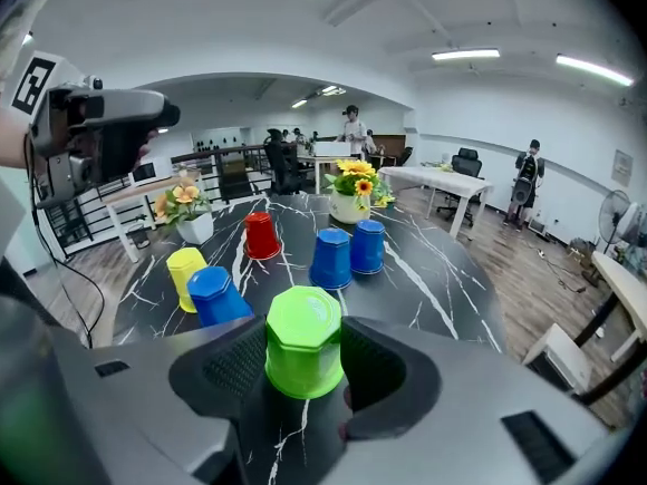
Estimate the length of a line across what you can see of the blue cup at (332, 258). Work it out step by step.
Actual span ≈ 5.3 cm
Opposite edges: (314, 258), (349, 258)
Span in pixels = 349 - 314 = 35 px
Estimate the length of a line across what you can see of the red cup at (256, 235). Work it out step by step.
Actual span ≈ 5.4 cm
Opposite edges: (246, 236), (274, 234)
Span in pixels = √((274 - 246)² + (236 - 234)²) = 28 px
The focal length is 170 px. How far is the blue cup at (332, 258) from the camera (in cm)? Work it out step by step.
Distance from the camera = focal length · actual span / span in pixels = 170 · 5.3 / 35 = 25.7 cm
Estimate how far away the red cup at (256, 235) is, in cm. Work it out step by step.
Distance from the camera = focal length · actual span / span in pixels = 170 · 5.4 / 28 = 32.8 cm
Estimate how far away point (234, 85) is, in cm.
394.7
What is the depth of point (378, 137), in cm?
487.5
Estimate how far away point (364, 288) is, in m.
0.253
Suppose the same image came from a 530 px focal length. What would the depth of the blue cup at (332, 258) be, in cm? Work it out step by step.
Distance from the camera = focal length · actual span / span in pixels = 530 · 5.3 / 35 = 80.3 cm
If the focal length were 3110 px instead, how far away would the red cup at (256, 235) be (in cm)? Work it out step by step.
Distance from the camera = focal length · actual span / span in pixels = 3110 · 5.4 / 28 = 599.8 cm
